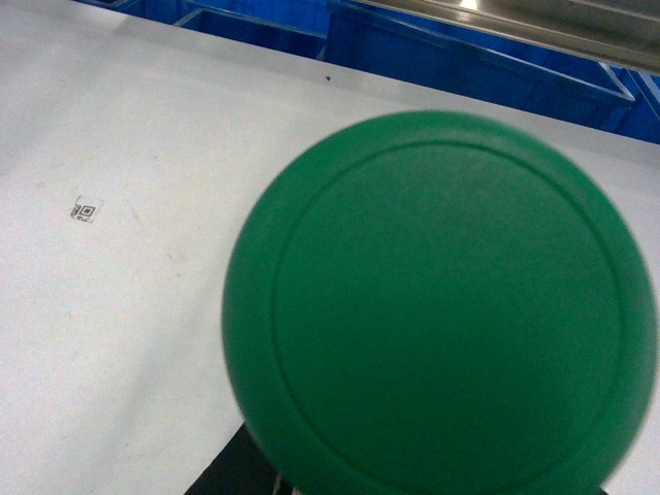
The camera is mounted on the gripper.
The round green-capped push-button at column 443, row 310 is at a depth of 63 mm.
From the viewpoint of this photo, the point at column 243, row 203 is 303 mm away.
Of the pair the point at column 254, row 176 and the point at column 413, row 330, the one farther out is the point at column 254, row 176.
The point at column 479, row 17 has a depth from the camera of 325 mm.
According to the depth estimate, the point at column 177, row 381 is 227 mm from the camera.
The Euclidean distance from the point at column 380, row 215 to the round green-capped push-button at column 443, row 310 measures 18 mm.
